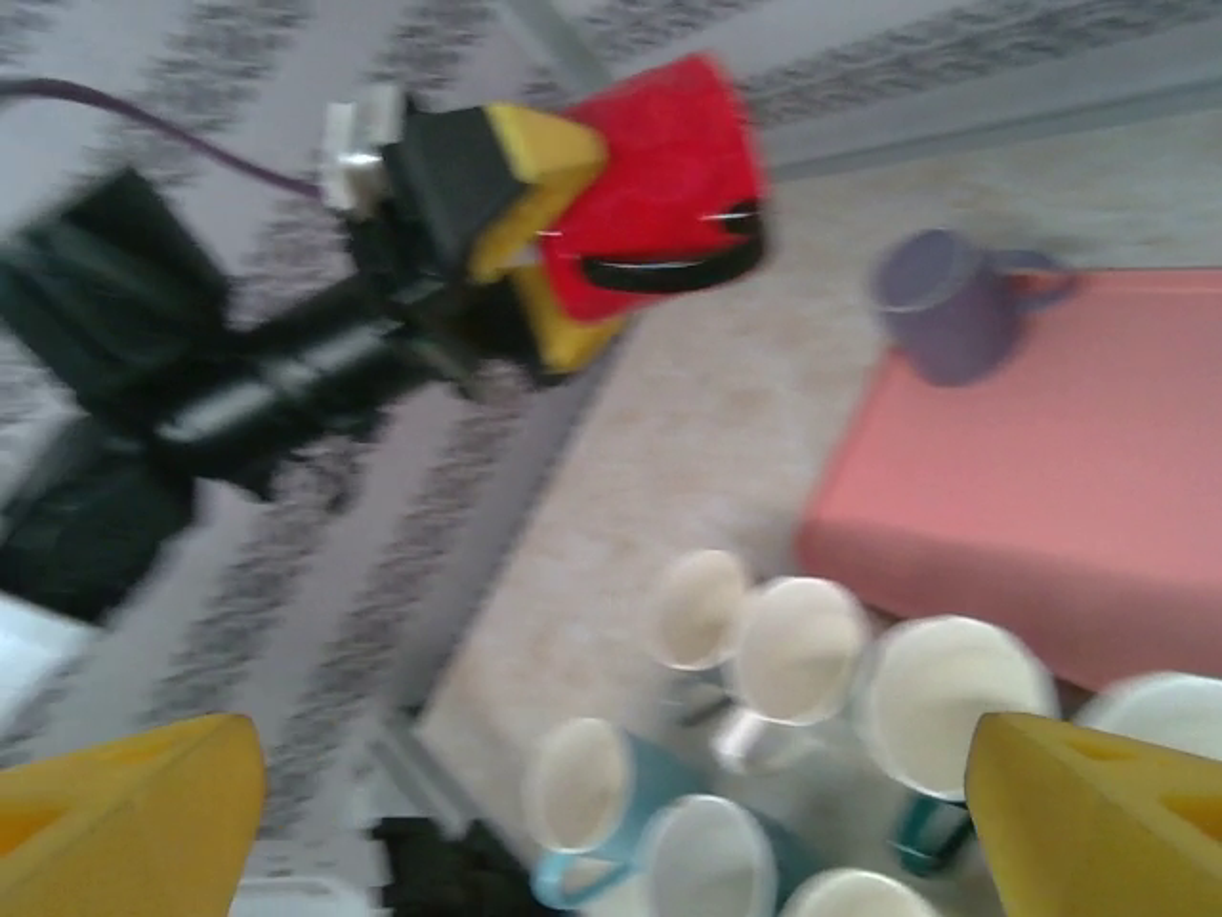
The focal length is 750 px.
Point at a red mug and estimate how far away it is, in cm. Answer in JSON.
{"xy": [669, 224], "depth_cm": 26.9}
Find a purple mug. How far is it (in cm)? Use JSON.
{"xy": [951, 304], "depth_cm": 48.8}
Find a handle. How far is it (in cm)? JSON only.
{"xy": [548, 889], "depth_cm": 47.3}
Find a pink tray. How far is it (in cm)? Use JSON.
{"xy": [1041, 501], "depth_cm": 46.9}
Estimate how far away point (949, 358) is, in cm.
52.3
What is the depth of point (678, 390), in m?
0.774
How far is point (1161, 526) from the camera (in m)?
0.417
